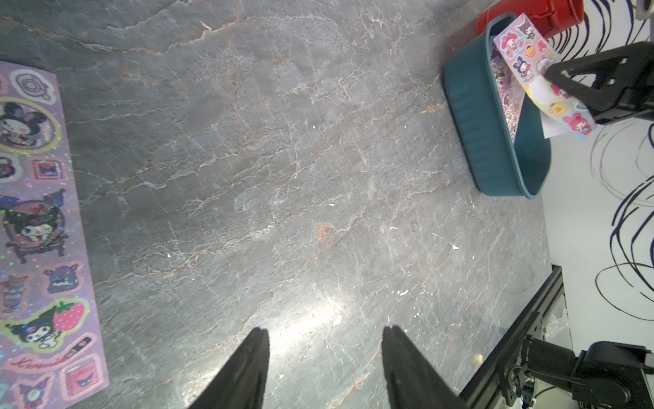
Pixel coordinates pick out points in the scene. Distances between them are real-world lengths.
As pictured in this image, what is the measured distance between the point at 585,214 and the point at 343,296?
683 millimetres

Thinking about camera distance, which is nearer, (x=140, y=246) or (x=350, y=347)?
(x=140, y=246)

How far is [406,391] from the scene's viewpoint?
7.0cm

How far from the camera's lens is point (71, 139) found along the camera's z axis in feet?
0.426

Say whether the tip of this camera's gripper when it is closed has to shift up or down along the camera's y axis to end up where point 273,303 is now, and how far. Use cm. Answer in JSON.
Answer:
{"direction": "down", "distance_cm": 2.4}

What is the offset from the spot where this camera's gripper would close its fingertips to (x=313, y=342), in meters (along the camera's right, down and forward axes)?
(-0.010, 0.064, 0.111)

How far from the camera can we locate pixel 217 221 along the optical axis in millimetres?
169

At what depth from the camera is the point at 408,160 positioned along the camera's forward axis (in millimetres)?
292

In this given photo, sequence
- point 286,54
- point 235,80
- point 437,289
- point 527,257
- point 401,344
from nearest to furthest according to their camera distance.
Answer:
point 401,344, point 235,80, point 286,54, point 437,289, point 527,257

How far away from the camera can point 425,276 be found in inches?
11.77

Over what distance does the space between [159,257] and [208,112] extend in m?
0.101

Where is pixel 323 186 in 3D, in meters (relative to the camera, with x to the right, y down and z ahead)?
(-0.001, -0.019, 0.220)

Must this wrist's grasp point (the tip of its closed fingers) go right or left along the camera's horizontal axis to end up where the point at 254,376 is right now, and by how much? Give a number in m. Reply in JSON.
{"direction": "left", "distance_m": 0.024}

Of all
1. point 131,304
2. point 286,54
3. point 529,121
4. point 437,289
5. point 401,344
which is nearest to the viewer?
point 401,344

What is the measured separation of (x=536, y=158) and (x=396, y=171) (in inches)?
12.14

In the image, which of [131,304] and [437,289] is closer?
[131,304]

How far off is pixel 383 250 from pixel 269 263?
13.3 centimetres

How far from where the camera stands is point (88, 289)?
0.427ft

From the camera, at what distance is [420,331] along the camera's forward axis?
0.287m

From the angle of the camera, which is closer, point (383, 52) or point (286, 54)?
point (286, 54)

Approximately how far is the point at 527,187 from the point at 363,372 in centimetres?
36.9

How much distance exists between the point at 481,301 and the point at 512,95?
304 mm

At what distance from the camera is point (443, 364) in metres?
0.309

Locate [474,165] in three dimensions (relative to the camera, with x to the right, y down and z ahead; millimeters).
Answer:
(237, -61, 361)

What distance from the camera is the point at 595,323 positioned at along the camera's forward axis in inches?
22.54

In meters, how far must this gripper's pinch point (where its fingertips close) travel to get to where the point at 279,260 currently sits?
0.105

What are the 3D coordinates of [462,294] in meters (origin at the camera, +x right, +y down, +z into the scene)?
(0.207, 0.123, 0.343)
